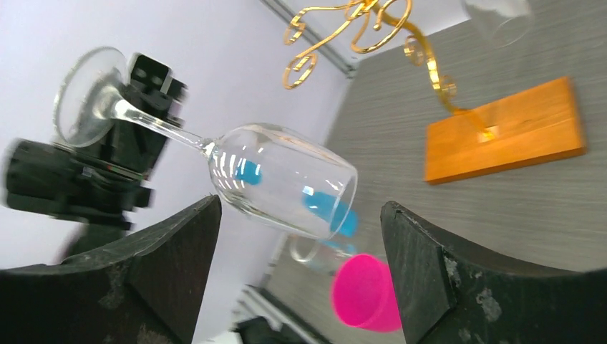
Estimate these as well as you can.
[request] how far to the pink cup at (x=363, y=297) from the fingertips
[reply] It's 295 mm.
